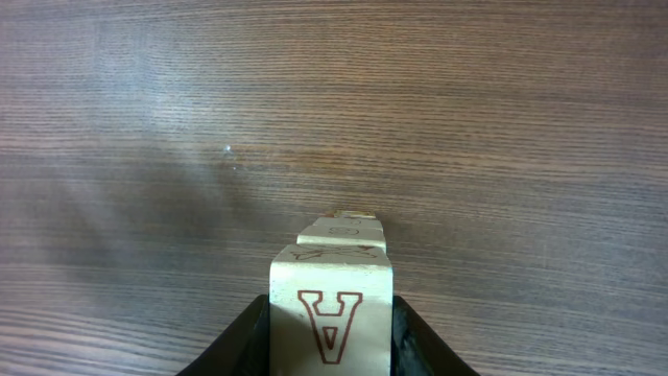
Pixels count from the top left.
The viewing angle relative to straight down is 5°.
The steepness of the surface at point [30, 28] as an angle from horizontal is 0°.
